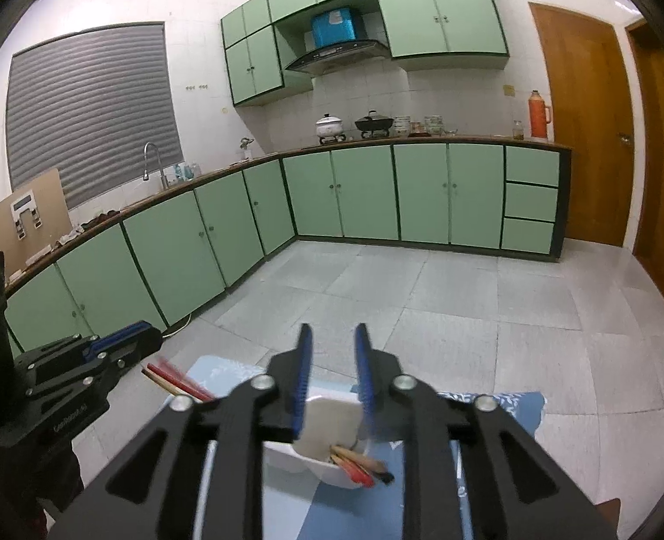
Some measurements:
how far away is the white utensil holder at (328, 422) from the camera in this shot It's 9.7 inches away.
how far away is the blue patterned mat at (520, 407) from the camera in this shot It's 11.1 inches away.
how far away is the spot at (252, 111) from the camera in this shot It's 90.9 inches away.
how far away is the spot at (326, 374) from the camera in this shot It's 40.9 inches away.
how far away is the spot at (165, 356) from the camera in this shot It's 48.5 inches away.
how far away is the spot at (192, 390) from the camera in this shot It's 8.2 inches away.
